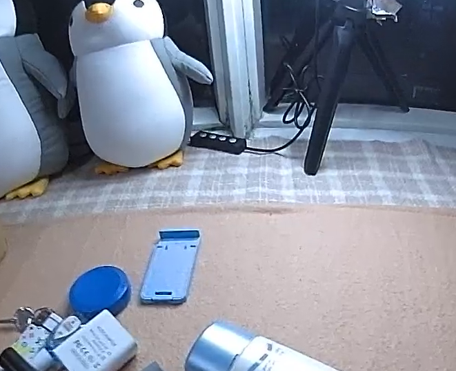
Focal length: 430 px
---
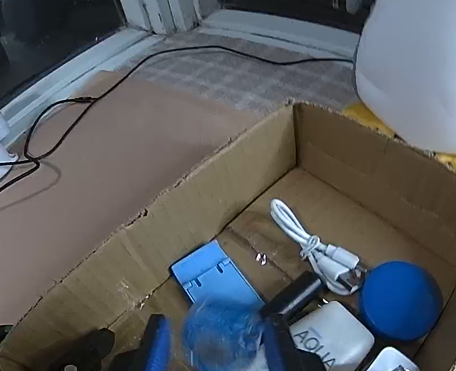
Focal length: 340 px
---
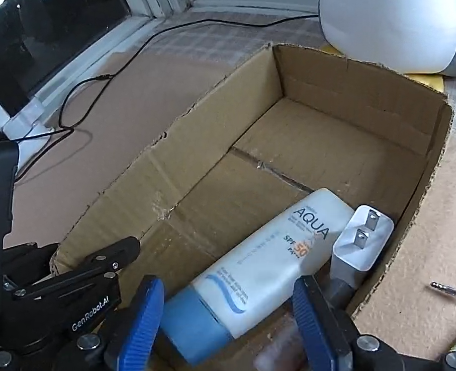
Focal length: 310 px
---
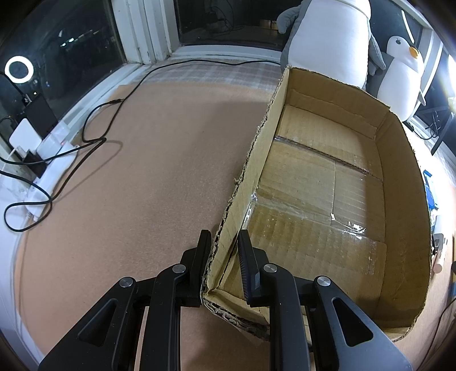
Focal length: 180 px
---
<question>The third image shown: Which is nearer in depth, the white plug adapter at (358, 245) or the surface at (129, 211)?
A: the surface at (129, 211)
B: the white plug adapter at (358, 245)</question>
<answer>B: the white plug adapter at (358, 245)</answer>
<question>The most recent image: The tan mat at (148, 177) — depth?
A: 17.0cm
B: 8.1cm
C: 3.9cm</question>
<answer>A: 17.0cm</answer>
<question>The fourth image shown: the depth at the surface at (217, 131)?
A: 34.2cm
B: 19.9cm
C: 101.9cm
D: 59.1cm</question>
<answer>B: 19.9cm</answer>
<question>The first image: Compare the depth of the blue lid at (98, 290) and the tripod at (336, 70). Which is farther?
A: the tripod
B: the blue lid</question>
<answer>A: the tripod</answer>
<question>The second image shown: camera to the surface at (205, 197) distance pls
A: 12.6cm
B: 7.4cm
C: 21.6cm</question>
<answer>C: 21.6cm</answer>
